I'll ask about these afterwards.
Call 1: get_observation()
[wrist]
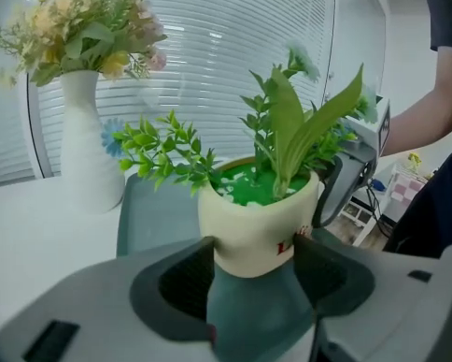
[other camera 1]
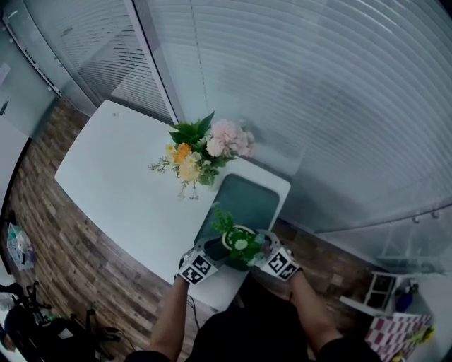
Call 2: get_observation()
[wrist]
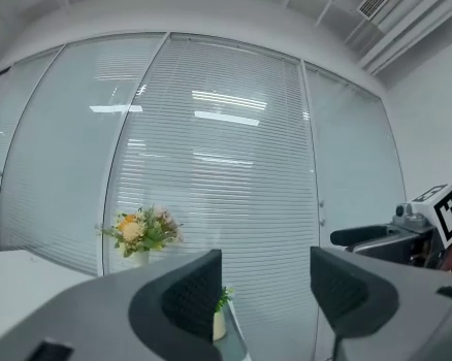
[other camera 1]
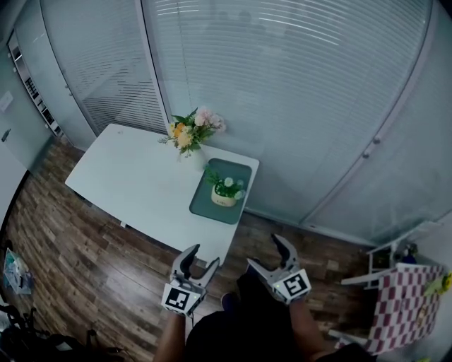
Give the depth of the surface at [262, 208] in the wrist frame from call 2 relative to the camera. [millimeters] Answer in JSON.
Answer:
{"result_mm": 667}
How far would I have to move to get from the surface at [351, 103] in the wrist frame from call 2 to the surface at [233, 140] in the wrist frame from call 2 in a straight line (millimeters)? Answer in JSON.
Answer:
{"result_mm": 1043}
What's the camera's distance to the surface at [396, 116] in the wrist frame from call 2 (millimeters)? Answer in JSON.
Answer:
{"result_mm": 837}
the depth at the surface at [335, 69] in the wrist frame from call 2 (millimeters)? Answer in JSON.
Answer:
{"result_mm": 928}
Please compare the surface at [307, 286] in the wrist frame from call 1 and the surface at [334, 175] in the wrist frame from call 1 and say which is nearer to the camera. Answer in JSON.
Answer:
{"result": "surface at [307, 286] in the wrist frame from call 1"}
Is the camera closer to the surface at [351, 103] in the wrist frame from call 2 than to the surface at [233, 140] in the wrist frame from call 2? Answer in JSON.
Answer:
{"result": false}
